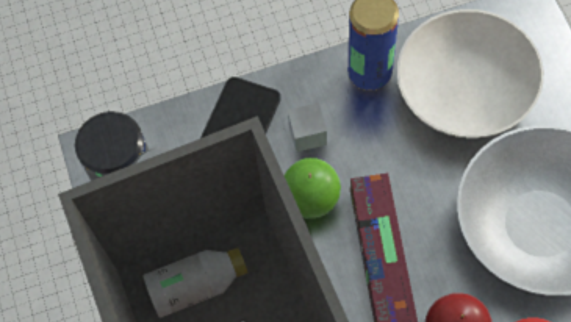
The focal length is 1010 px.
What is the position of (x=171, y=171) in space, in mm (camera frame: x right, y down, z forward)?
(-109, 10, 961)

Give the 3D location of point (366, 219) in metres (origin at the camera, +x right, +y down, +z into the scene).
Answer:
(0.088, 0.064, 1.102)

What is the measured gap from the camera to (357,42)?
1118 millimetres

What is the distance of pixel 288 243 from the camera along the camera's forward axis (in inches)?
40.20

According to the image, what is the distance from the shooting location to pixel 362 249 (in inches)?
43.55

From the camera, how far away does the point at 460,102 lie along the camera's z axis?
1.193m

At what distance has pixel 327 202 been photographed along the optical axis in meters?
1.105

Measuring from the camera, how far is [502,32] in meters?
1.198

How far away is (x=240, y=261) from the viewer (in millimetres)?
1085

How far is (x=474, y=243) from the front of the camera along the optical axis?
109.4 centimetres

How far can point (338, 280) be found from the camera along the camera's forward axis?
111.5 cm
